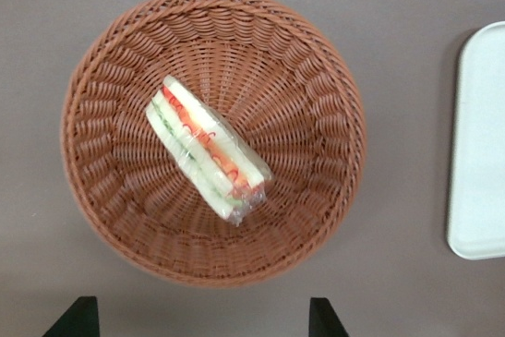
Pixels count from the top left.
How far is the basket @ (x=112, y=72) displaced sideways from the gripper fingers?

Left: 10.1 cm

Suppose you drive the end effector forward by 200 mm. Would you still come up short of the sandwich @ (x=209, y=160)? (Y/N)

N

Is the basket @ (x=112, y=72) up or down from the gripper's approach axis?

Up

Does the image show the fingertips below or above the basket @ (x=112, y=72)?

Below

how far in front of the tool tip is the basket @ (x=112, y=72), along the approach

19.9 cm

